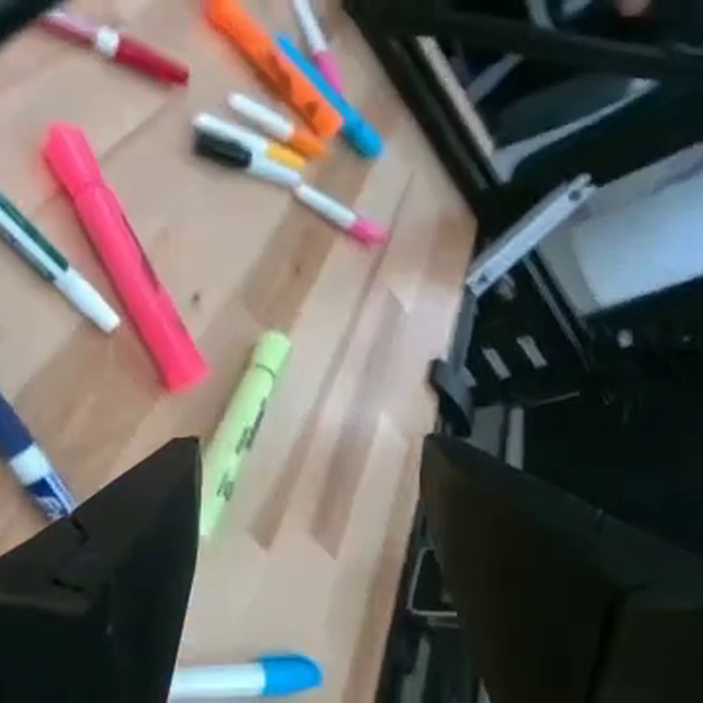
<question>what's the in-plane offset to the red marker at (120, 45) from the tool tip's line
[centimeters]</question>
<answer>8.0 to the left; 9.4 up</answer>
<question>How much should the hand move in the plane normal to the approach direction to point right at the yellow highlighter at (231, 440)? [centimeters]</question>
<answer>2.3 to the left; 7.3 down</answer>
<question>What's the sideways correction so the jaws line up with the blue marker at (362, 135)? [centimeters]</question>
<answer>6.6 to the right</answer>
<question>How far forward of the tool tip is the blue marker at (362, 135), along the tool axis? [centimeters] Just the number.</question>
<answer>41.1</answer>
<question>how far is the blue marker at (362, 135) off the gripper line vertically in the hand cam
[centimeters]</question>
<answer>5.0 up</answer>
